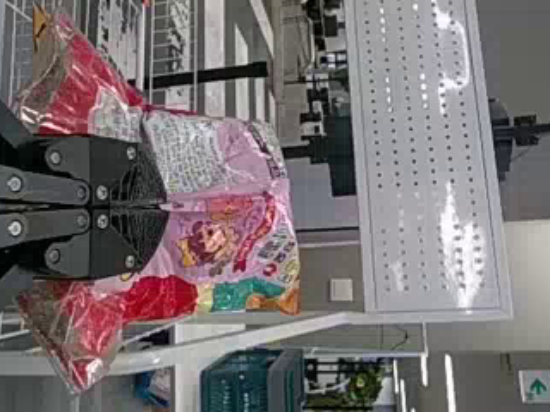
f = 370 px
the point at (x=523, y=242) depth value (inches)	76.3
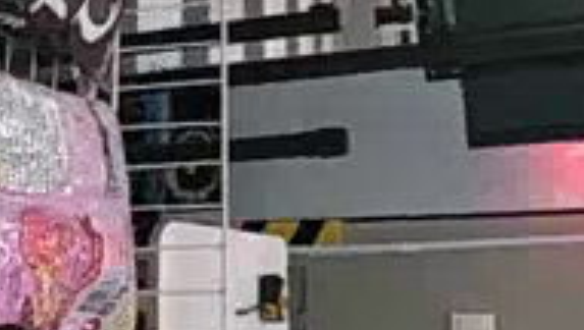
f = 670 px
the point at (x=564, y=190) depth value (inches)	67.9
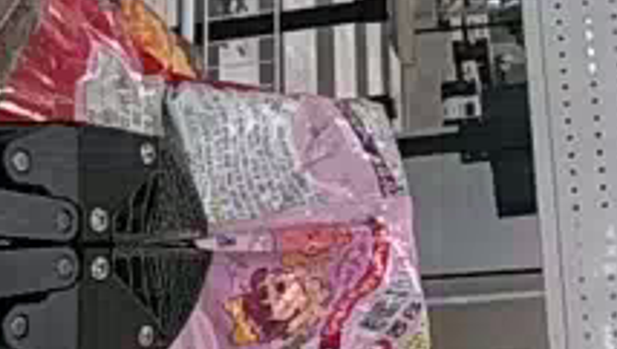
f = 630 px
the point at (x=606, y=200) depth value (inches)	20.2
